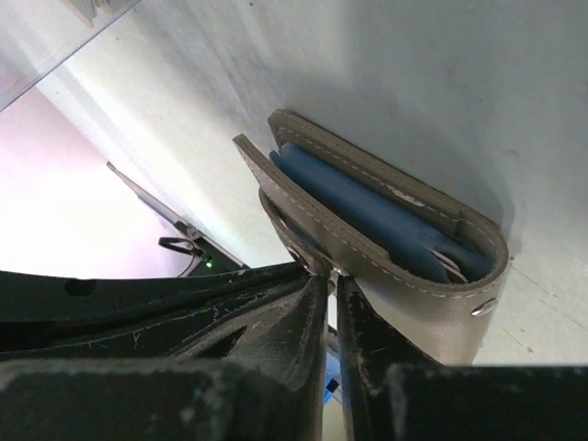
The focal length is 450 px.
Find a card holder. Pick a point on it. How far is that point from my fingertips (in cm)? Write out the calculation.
Where the fingertips would meet: pixel (332, 282), depth ~ 14.9 cm
Card holder: pixel (439, 311), depth ~ 9.6 cm
Forward = object depth - fingertip depth = 9.6 - 14.9 = -5.3 cm
Right of the fingertips ~ 2.3 cm
Down from the fingertips ~ 0.0 cm
Distance = sqrt(forward**2 + right**2 + down**2) = sqrt((-5.3)**2 + 2.3**2 + 0.0**2) = 5.8 cm
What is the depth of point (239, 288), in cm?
14.9
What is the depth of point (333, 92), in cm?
9.5
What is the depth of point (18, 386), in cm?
3.4
